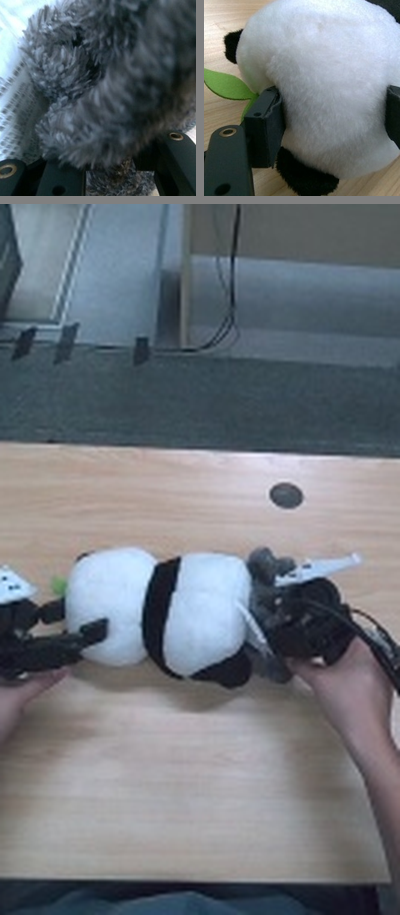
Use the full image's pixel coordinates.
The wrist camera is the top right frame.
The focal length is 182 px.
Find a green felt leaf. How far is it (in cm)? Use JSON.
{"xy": [225, 84], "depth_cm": 17.7}
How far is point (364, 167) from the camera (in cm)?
9.6
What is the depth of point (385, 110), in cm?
9.2
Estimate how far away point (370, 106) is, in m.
0.09
